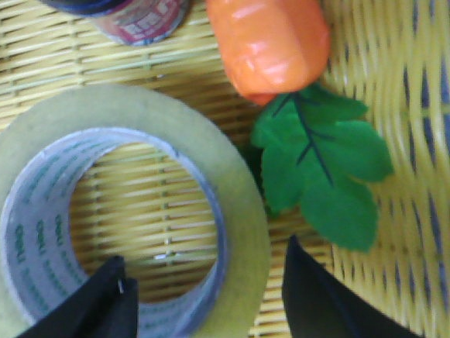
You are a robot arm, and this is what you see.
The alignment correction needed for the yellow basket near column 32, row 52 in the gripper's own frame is 8.4 centimeters left and 6.2 centimeters up.
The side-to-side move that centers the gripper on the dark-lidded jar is 2.8 centimeters left.
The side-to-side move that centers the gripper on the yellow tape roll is 6.4 centimeters left.
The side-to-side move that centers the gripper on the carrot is 2.3 centimeters right.
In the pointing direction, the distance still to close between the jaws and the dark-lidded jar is 5.4 centimeters.
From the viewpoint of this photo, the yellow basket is 18.4 centimeters away.
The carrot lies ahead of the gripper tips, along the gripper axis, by 4.6 centimeters.
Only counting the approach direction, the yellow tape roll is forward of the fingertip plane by 2.9 centimeters.
